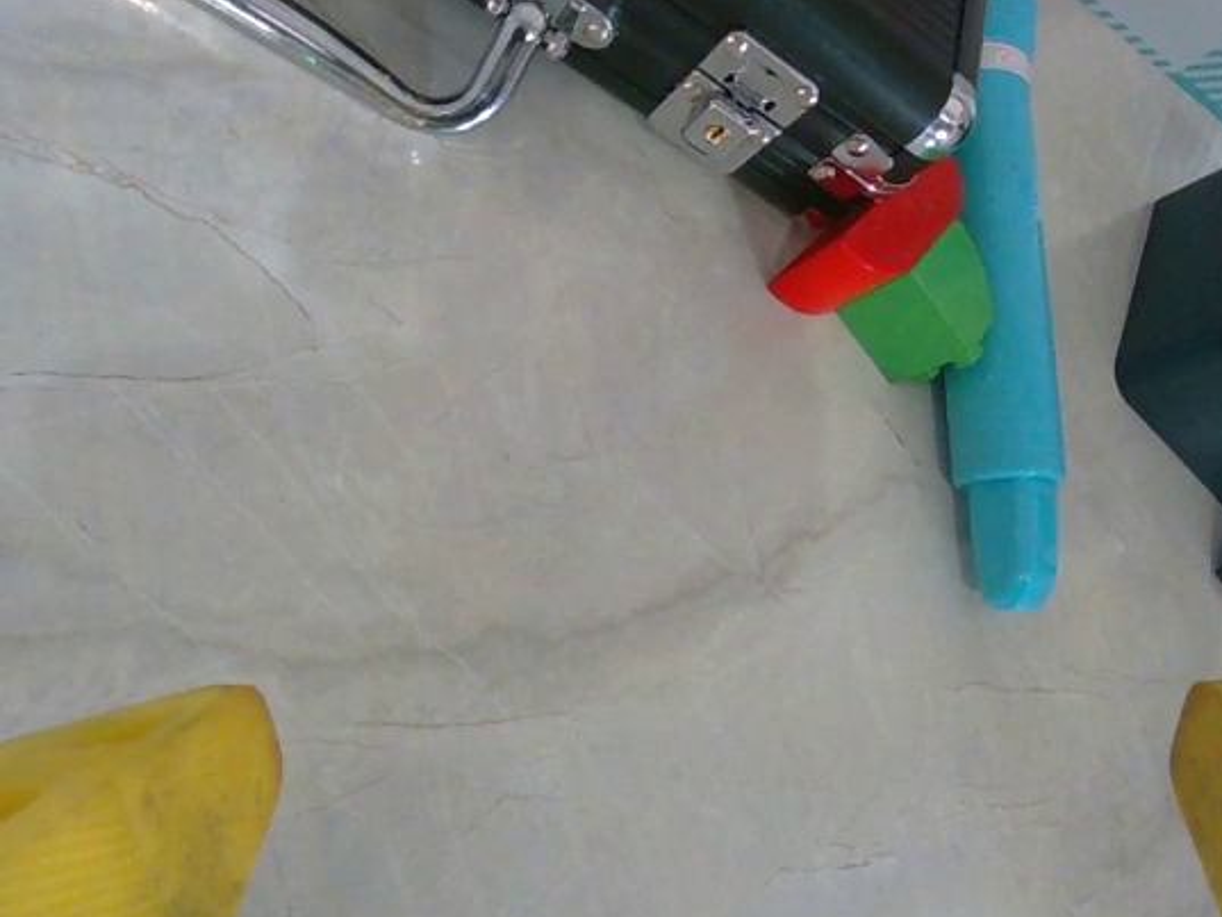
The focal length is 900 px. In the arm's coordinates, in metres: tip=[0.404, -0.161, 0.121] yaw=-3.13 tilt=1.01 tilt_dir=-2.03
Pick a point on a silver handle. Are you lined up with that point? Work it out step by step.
Silver handle: pixel (533, 5)
Where the gripper would land if lowered vertically: (413, 751)
Gap right in the picture: about -0.005 m, ignoring height (the point only appears right of the landing spot because of the viewpoint)
Gap up in the picture: about 0.150 m
Picture right, in the arm's axes = (cos(yaw), sin(yaw)) = (cos(-3.13), sin(-3.13)) = (-1.000, -0.012)
Picture up, in the arm's axes = (-sin(yaw), cos(yaw)) = (0.012, -1.000)
Move = gap right * picture right + gap up * picture up = -0.005 * (-1.000, -0.012) + 0.150 * (0.012, -1.000) = (0.007, -0.150) m
New position = tip + move = (0.404, -0.161) + (0.007, -0.150) = (0.411, -0.311) m
Distance to move = sqrt(0.007^2 + (-0.150)^2) = 0.150 m
Lined up (within 0.02 m)? 0.150 >= 0.02, so no
